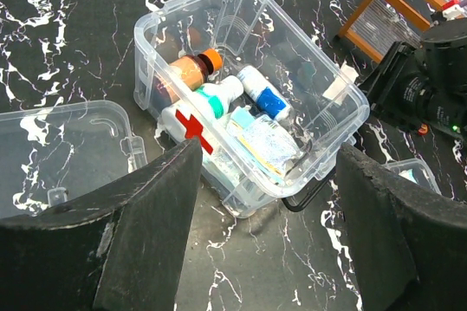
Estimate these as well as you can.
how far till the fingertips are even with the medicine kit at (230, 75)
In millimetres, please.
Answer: 226 millimetres
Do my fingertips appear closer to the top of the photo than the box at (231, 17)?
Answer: no
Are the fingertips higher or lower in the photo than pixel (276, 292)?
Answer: higher
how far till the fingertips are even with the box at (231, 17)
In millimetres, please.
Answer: 280 millimetres
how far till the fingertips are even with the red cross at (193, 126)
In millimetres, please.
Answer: 119 millimetres
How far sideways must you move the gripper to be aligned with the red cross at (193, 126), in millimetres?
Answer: left: 76 millimetres
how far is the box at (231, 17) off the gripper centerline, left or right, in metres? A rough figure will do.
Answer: left: 0.05 metres
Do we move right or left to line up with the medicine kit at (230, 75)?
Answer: left
